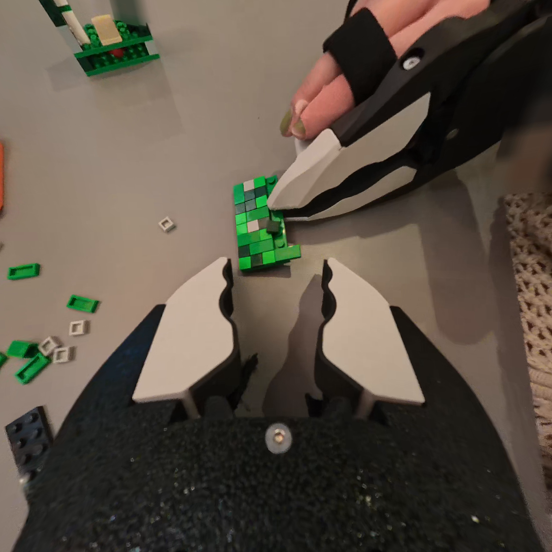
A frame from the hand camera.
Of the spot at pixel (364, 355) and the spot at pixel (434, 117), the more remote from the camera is the spot at pixel (434, 117).
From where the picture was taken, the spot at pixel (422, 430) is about fifty-five millimetres away.
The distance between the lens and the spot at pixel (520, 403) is one hundred thirty-four millimetres.
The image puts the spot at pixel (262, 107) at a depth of one hundred ninety-nine millimetres.
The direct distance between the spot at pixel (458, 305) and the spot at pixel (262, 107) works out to two hundred fourteen millimetres.
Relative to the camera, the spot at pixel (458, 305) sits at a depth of one hundred fifty-one millimetres.
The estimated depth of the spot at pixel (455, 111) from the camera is one hundred eight millimetres.
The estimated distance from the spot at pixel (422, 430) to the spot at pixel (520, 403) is one hundred thirty-seven millimetres.
